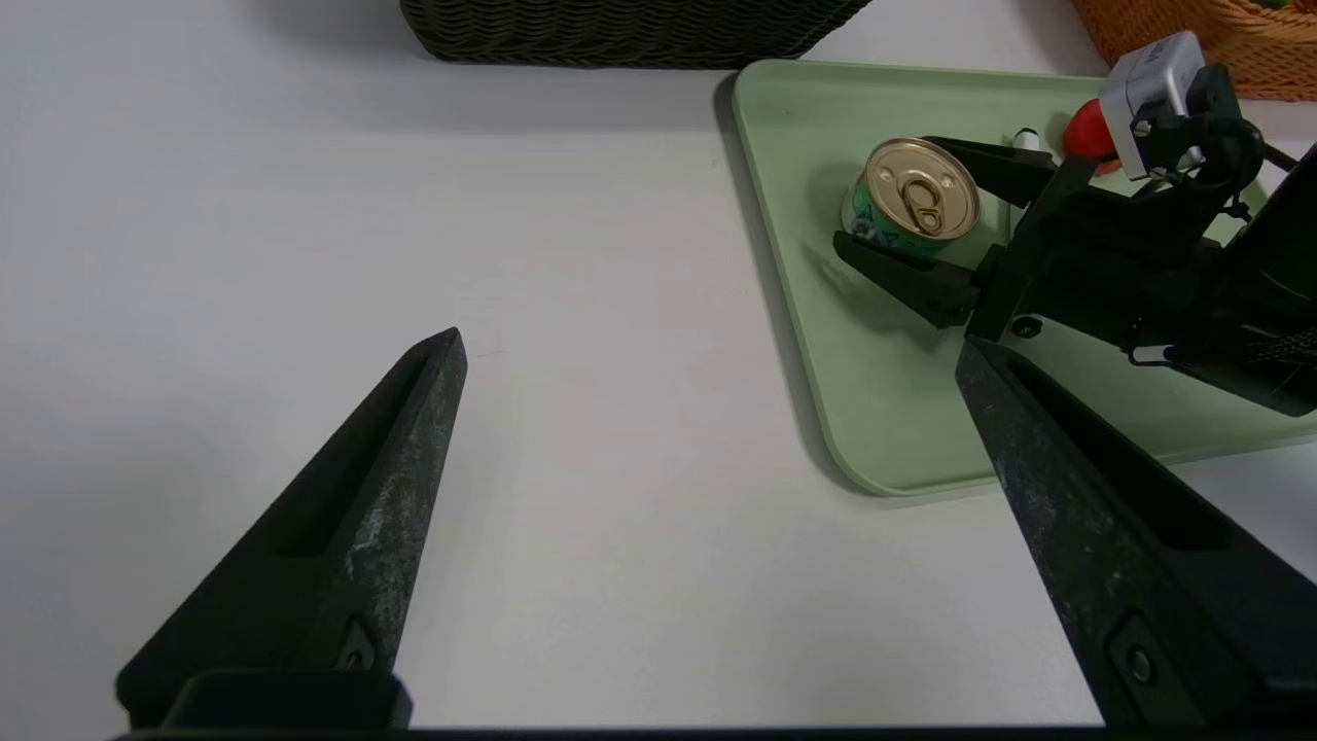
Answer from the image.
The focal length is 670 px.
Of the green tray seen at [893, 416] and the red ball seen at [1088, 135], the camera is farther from the red ball.
